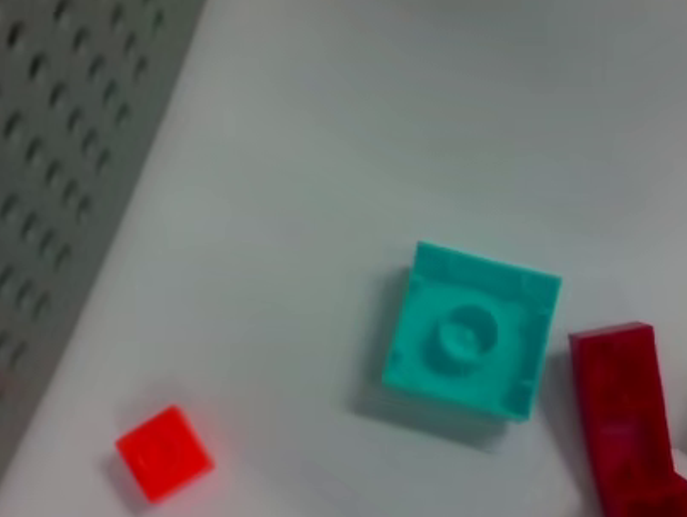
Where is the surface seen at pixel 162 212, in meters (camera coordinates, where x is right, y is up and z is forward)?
(-0.041, 0.011, 0.236)

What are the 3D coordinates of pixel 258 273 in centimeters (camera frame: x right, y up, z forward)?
(-1.9, -0.3, 23.3)

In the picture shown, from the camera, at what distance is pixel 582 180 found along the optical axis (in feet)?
0.78

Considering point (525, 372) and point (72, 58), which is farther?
point (525, 372)

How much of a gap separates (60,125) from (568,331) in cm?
11.8

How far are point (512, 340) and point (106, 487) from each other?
93 millimetres

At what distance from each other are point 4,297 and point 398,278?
9.0 centimetres

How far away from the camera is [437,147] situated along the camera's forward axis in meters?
0.24

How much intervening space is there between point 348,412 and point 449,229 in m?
0.05

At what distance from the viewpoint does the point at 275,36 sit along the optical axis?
0.24m

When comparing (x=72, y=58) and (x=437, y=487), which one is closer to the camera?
(x=72, y=58)

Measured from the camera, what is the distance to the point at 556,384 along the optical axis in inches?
8.94

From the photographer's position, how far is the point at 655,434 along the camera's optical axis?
0.713ft

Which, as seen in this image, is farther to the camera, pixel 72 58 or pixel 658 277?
pixel 658 277

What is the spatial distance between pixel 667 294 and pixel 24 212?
13.8 centimetres

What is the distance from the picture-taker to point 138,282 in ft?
0.76

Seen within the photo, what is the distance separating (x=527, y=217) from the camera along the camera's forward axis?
0.24 metres

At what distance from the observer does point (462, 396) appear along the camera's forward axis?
21.8 centimetres

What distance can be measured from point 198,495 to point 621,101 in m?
0.13

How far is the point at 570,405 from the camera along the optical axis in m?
0.23

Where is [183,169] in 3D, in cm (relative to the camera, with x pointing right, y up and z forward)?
(-3.7, 2.0, 23.8)
